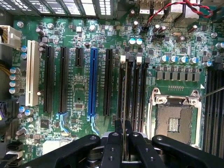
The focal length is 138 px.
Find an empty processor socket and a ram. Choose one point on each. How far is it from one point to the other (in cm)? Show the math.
Empty processor socket: at (175, 119), depth ~ 19.3 cm
Ram: at (124, 105), depth ~ 18.6 cm
Difference across the image ~ 7.5 cm
Depth difference = 19.3 - 18.6 = 0.7 cm
Straight-line distance = sqrt(difference across the image**2 + depth difference**2) = sqrt(7.5**2 + 0.7**2) = 7.5 cm
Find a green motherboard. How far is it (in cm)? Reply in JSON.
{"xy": [77, 101], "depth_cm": 19.4}
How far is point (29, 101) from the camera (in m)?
0.179
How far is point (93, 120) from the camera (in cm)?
18.0
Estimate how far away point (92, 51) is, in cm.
18.4
